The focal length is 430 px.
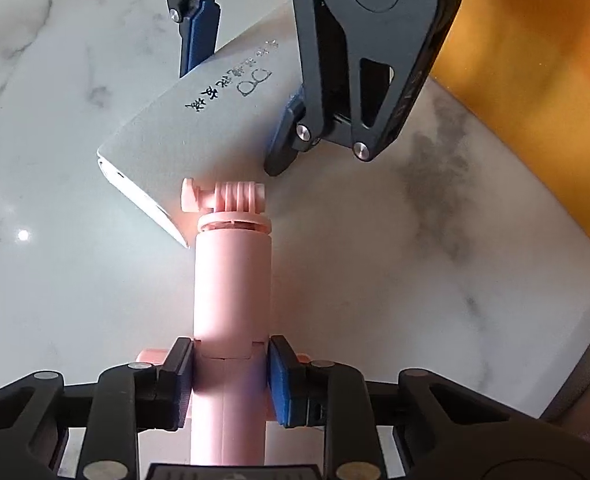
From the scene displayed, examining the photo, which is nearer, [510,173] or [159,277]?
[159,277]

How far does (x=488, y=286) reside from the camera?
0.659ft

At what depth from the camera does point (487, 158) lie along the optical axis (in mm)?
231

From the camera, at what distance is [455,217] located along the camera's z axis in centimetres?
21.5

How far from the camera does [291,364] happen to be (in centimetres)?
11.2

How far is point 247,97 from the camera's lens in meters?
0.177

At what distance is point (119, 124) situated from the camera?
0.754ft

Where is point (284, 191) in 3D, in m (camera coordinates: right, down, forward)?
(-0.005, -0.024, 0.216)

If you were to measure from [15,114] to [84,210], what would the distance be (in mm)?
103

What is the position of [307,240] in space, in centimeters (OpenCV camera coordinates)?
(0.6, 0.0, 20.6)

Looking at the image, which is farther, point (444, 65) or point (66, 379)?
point (444, 65)

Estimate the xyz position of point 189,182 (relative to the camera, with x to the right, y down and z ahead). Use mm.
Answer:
(-35, -19, 139)

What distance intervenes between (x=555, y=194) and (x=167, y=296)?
22.3 cm

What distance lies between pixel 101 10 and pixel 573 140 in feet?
1.087

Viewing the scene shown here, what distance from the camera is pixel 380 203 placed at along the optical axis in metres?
0.215

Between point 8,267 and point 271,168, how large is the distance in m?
0.149

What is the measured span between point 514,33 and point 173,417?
22.6cm

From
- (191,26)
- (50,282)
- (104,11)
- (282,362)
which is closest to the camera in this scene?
(282,362)

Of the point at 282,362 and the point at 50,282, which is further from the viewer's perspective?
the point at 50,282

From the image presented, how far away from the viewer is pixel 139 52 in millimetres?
254

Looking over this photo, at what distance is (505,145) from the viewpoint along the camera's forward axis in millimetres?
236

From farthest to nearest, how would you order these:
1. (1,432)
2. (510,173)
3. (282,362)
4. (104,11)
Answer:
(104,11) > (510,173) > (282,362) > (1,432)

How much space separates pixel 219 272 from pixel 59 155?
159mm
